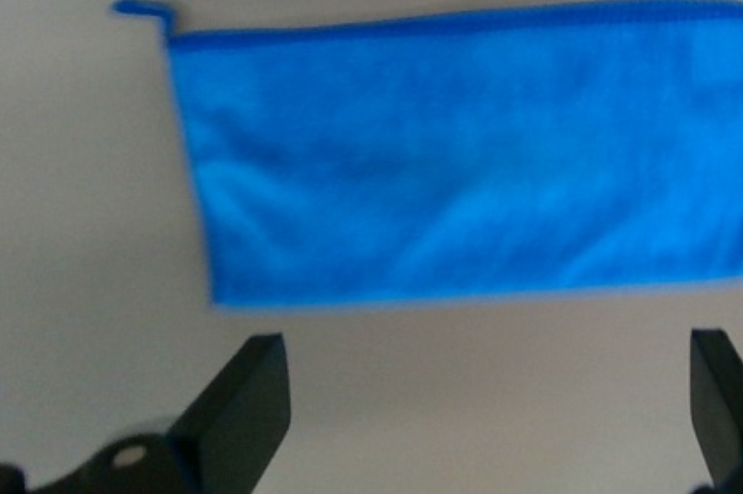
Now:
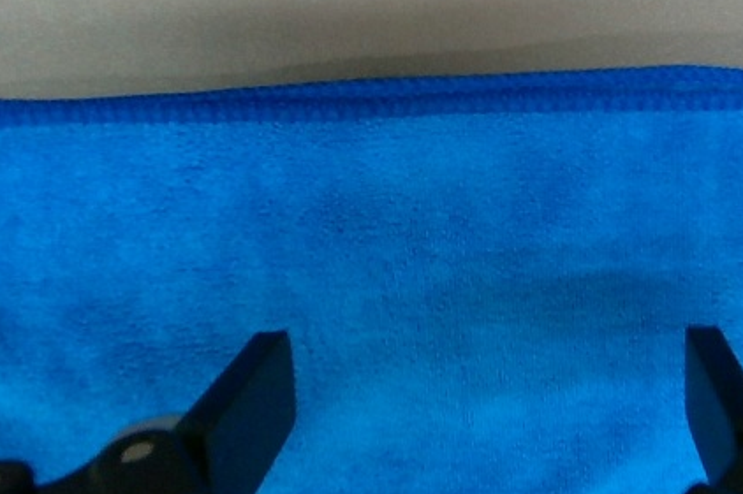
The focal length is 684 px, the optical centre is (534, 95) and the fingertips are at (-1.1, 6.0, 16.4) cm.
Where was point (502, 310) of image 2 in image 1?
[554, 137]
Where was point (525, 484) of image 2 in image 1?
[569, 235]
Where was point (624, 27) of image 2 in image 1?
out of view
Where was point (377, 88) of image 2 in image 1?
[483, 16]
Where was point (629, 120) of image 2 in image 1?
[623, 28]
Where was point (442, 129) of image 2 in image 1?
[519, 36]
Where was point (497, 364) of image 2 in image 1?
[551, 168]
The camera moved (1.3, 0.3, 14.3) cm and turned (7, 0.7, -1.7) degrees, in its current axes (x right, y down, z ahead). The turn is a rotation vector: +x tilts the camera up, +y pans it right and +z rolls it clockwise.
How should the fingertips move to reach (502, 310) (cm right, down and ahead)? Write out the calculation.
Match in image 1: (554, 137)
Lens distortion: small
Without the rotation = (554, 137) rotated by (-7, -0.7, 1.7) degrees = (543, 222)
Shift in y = 222 - 310 = -88 px
Pixels from centre = 222 - 95 = 127 px
Depth = (focal length × move down - pixels from centre × move ahead) / shift = (684 × 0.3 - 127 × 14.3) / (-88) = (205.2 - 1816.1) / (-88) = -1610.9 / (-88) = 18.3 cm
Right of the camera = (x - centre x) × depth / focal length = (502 - 534) × 18.3 / 684 = -0.9 cm
Down from the camera = (y - centre y) × depth / focal length = (310 - 95) × 18.3 / 684 = 5.8 cm
From the fingertips = (right, down, depth) - fingertips = (-0.9, 5.8, 18.3) - (-1.1, 6.0, 16.4) = (0.2, -0.2, 1.9) cm
Is that point where the fingertips would close? no
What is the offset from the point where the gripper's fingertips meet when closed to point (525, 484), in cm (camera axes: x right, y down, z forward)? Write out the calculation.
Match in image 1: (569, 235)
Lens distortion: small
Without the rotation = (569, 235) rotated by (-7, -0.7, 1.7) degrees = (556, 326)
Shift in y = 326 - 484 = -158 px
Pixels from centre = 326 - 95 = 231 px
Depth = (focal length × move down - pixels from centre × move ahead) / shift = (684 × 0.3 - 231 × 14.3) / (-158) = (205.2 - 3303.3) / (-158) = -3098.1 / (-158) = 19.6 cm
Right of the camera ≈ -0.3 cm
Down from the camera ≈ 11.3 cm
From the fingertips = (right, down, depth) - fingertips = (-0.3, 11.3, 19.6) - (-1.1, 6.0, 16.4) = (0.8, 5.3, 3.2) cm
Is that point where the fingertips would close? no
